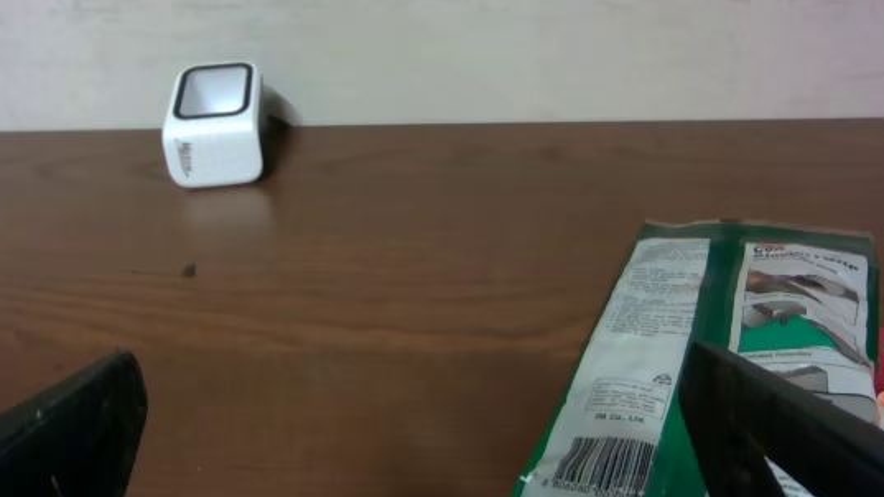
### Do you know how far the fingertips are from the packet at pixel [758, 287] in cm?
27.6

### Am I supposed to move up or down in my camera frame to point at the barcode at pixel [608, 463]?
down

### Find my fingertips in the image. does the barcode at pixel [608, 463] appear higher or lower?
lower

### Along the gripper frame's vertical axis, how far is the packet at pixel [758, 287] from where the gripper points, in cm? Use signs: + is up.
-9.3

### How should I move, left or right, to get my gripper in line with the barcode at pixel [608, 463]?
right

